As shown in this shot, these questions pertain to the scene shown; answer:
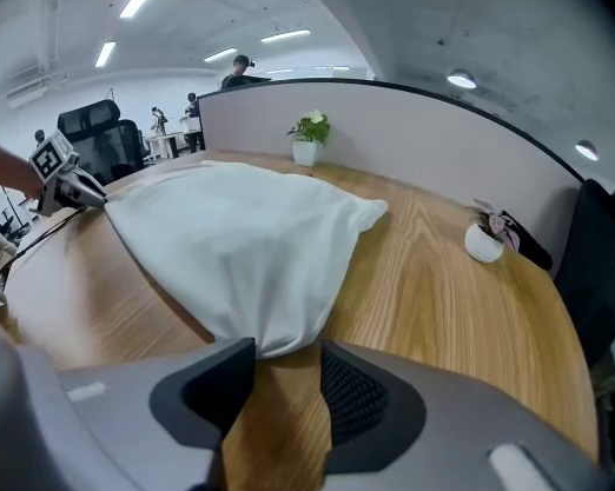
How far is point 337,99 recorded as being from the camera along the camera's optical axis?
1.370 ft

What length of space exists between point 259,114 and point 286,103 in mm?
114

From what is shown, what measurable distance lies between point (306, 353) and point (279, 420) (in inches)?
1.71

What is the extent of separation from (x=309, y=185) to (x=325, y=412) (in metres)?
0.289

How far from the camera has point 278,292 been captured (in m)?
0.118

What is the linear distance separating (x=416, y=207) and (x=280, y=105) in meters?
0.496

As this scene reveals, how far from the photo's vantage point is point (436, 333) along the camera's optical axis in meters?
0.126

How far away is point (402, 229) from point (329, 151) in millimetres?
376

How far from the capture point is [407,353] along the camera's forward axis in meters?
0.113

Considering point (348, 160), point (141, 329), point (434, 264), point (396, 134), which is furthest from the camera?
point (348, 160)

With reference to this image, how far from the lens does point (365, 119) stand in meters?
0.421

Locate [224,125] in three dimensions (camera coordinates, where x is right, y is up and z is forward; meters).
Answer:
(-0.326, 0.495, 0.606)

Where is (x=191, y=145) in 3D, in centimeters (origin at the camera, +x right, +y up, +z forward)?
(-232.8, 210.4, 297.2)

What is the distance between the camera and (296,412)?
3.12 inches

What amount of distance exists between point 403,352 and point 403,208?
27.0 cm

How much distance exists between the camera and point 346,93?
15.71 inches

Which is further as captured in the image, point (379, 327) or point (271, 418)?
point (379, 327)

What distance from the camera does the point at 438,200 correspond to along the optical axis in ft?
1.283

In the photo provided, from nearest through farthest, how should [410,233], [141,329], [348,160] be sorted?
[141,329], [410,233], [348,160]

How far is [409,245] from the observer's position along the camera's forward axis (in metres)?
0.223

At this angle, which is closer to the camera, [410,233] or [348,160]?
[410,233]

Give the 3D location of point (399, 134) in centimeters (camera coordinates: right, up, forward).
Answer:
(24.5, 28.9, 40.7)

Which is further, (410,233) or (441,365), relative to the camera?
(410,233)
